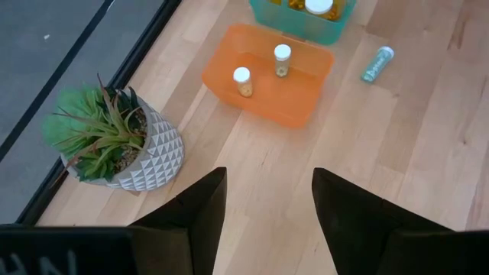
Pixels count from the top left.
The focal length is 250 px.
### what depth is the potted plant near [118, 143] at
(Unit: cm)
29.4 cm or so.

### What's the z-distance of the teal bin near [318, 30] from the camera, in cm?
Somewhere near 43.5 cm.

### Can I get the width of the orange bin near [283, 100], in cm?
13.3 cm

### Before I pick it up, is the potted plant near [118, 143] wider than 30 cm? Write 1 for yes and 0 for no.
0

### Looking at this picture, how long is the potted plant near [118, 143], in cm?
18.3 cm.

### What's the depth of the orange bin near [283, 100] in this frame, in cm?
That's 44.3 cm.

